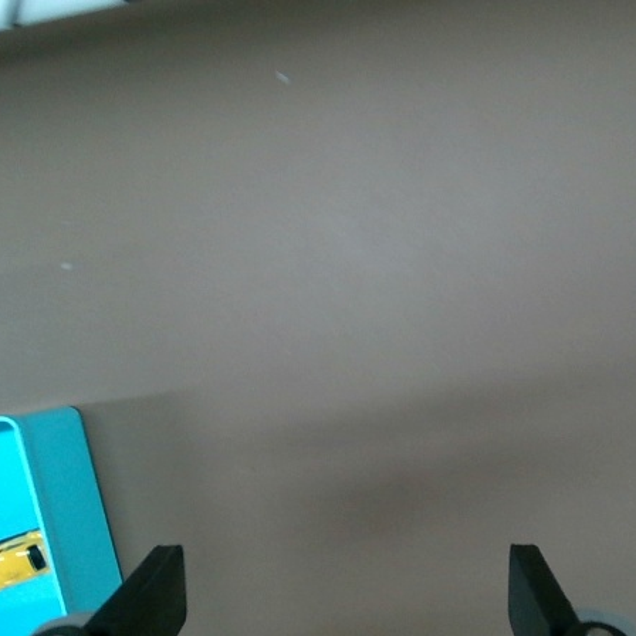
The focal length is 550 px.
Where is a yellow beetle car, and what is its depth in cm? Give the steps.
Pixel: (4, 564)
Edges: (0, 543), (15, 586)
Apparent size = √((15 − 0)² + (586 − 543)²) = 46 px
Actual size ≈ 4.5 cm
Depth = focal length × actual size ÷ apparent size = 550 × 4.5 ÷ 46 = 53.8 cm
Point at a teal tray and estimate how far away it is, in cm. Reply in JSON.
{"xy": [78, 490], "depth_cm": 52.4}
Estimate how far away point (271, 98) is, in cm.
51.2
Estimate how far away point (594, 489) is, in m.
0.54
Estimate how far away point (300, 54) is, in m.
0.51
